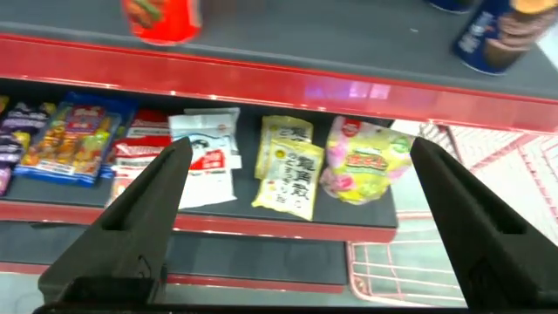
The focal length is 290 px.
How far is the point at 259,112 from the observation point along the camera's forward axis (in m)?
0.774

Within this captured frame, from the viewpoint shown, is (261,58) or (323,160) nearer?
(261,58)

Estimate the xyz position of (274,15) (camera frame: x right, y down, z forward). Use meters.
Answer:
(-0.004, -0.158, 0.314)

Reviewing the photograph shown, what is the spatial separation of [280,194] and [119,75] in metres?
0.431

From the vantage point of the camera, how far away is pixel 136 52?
0.263m

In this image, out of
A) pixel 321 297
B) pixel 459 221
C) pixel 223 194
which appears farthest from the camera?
pixel 321 297

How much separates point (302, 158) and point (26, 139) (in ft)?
2.092

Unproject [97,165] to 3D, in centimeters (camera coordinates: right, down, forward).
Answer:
(-39.5, 1.4, 62.6)

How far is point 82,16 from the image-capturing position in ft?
0.925

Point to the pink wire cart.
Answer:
(532, 170)

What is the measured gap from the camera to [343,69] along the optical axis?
0.277 metres

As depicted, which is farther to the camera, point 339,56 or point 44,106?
point 44,106

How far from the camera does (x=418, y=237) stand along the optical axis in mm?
1186

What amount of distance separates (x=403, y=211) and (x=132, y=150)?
3.477ft

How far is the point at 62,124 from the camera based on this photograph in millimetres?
664

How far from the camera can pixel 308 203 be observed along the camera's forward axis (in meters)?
0.649

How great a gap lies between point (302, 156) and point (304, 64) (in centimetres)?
43.9

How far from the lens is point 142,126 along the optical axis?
70.4cm
